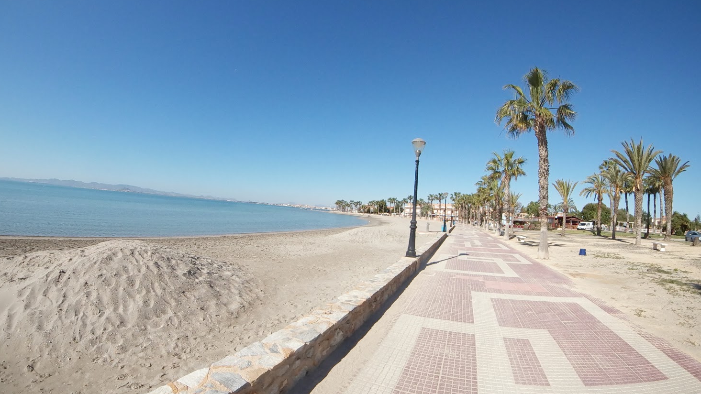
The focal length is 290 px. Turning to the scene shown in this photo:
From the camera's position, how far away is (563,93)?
1471cm

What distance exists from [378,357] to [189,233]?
2652 centimetres

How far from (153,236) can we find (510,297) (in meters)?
23.2

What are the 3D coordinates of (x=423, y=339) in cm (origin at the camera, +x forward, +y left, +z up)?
(443, -113, -222)

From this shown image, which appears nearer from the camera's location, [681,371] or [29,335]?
[681,371]

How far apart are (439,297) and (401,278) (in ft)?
3.44

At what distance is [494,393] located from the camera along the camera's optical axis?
314cm

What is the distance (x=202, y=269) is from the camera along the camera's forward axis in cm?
792

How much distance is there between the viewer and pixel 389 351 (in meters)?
4.03

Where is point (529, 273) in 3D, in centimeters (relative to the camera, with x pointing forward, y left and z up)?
(981, -616, -267)

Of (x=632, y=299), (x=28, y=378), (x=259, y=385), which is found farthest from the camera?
(x=632, y=299)

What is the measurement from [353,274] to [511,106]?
41.9ft

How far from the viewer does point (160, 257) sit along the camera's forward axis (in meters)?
7.34

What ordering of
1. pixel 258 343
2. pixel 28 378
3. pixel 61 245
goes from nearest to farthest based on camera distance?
pixel 258 343
pixel 28 378
pixel 61 245

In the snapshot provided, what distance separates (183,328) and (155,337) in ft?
1.62

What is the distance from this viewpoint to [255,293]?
25.3ft

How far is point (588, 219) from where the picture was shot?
240ft

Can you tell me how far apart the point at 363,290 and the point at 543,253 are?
1222 cm

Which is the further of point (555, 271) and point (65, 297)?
point (555, 271)

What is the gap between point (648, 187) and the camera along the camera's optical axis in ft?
122

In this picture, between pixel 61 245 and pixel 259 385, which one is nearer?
pixel 259 385

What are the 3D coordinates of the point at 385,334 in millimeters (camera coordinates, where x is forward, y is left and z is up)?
(4598, -564, -2212)

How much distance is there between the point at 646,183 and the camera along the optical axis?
36179 millimetres
